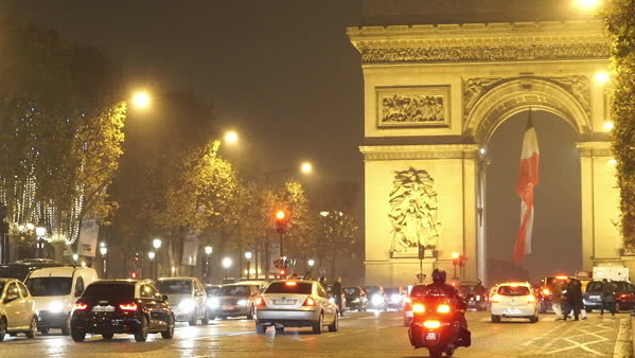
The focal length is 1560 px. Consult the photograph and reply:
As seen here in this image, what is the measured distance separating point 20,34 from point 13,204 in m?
6.11

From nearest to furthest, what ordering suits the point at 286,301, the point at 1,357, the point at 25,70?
the point at 1,357 < the point at 286,301 < the point at 25,70

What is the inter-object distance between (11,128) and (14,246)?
1573 centimetres

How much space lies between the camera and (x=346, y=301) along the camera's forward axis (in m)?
73.0

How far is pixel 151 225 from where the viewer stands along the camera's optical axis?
6969 centimetres

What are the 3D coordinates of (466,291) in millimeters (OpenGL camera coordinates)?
(6134, -4634, -64151)

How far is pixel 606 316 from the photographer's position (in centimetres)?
5967

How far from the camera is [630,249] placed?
239ft

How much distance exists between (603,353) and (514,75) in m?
44.1

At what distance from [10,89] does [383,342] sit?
24589 millimetres

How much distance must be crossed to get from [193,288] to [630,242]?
29631mm

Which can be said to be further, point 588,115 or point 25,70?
point 588,115

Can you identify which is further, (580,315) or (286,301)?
(580,315)

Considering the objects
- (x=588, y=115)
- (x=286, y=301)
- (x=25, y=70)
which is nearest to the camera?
(x=286, y=301)

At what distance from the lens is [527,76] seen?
7119cm

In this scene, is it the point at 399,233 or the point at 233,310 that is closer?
the point at 233,310

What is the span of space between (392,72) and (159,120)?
1117 centimetres

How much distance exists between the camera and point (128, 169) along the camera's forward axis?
70457 millimetres

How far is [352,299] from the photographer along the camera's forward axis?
7316cm

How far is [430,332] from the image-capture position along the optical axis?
82.7ft

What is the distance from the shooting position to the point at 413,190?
71.9 m

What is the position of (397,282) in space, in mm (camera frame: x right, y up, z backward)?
(3704, -4817, -72759)

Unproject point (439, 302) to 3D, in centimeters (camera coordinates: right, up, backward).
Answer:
(201, -204, -2575)
